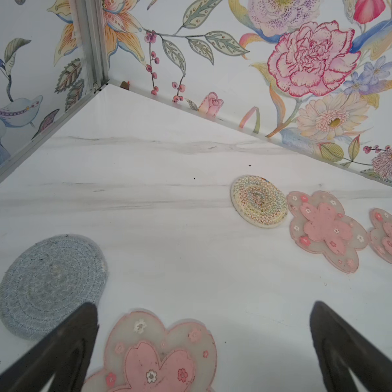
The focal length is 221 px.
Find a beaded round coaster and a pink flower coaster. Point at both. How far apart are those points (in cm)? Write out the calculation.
Beaded round coaster: at (259, 200), depth ≈ 39.2 cm
Pink flower coaster: at (155, 356), depth ≈ 23.5 cm
Gap across the image ≈ 21.3 cm
Depth gap = 39.2 - 23.5 = 15.7 cm
Straight-line distance = sqrt(gap across the image^2 + depth gap^2) = sqrt(21.3^2 + 15.7^2) = 26.5 cm
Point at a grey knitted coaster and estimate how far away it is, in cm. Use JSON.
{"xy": [51, 285], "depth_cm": 25.1}
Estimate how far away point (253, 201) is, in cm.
38.7
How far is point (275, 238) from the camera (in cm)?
35.8
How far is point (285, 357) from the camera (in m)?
0.262
